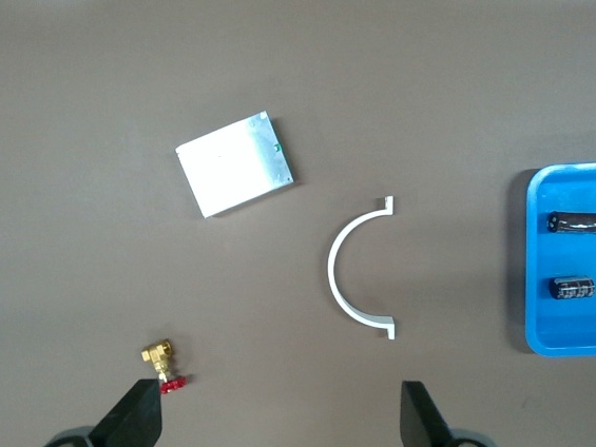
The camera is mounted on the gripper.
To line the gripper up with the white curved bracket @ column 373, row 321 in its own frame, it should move 10.5 cm to the right and 7.5 cm down.
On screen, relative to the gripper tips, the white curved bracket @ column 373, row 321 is higher.
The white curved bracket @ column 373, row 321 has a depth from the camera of 57.5 cm.
